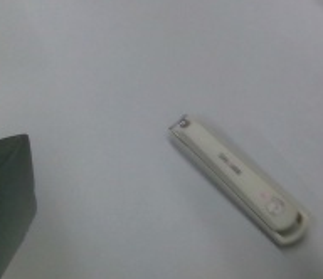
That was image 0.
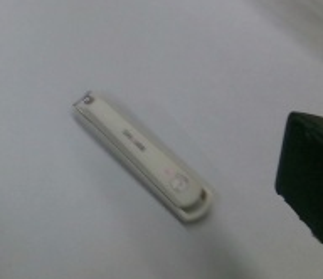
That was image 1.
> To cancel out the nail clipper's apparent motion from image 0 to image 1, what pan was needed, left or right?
Left
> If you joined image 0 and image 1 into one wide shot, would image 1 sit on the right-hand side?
Yes
